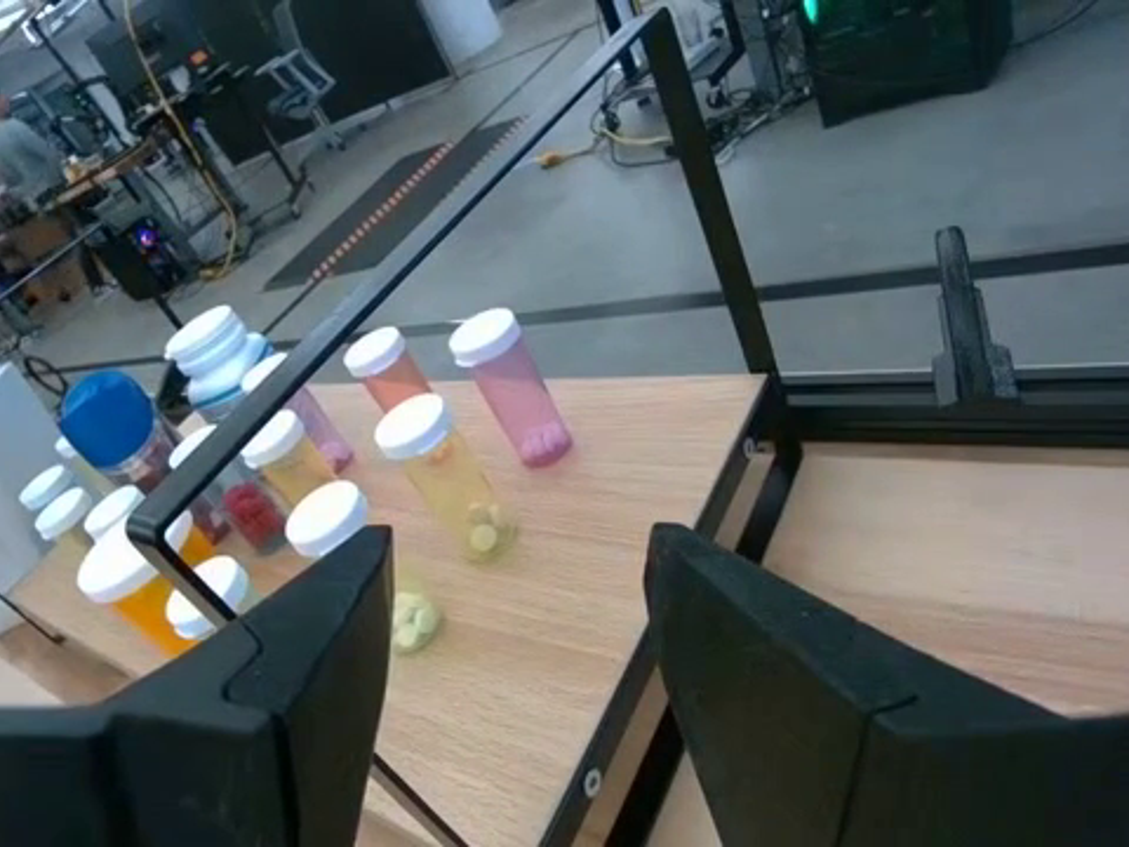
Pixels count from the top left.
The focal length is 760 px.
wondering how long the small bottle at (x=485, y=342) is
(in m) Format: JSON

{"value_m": 0.065}

